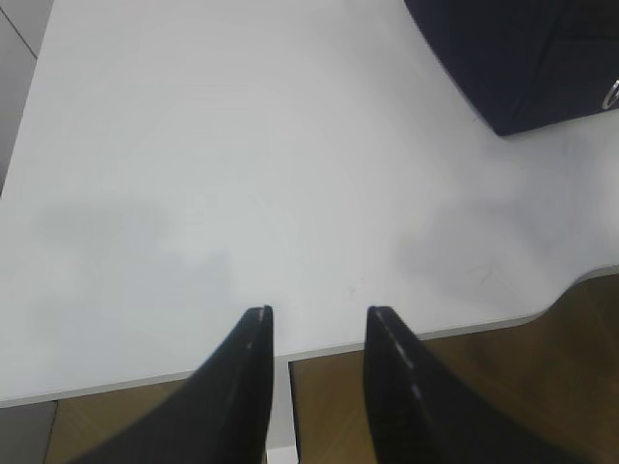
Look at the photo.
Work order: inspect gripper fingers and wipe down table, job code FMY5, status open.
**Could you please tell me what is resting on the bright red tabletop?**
The tabletop is actually white, and a dark, straight-edged object is on it.

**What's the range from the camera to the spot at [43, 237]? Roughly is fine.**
327 millimeters

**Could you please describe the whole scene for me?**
A mostly bare white tabletop fills much of the view, with a dark, straight-edged object partly visible at the upper right. Two black gripper fingers point upward from the bottom, and a brown floor can be seen beyond the table's near edge.

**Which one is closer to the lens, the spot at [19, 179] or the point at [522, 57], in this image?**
the point at [522, 57]

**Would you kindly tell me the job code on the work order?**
FMY5

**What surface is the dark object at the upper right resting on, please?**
A white tabletop

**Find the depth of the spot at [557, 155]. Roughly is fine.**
329 millimeters

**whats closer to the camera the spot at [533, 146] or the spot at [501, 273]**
the spot at [501, 273]

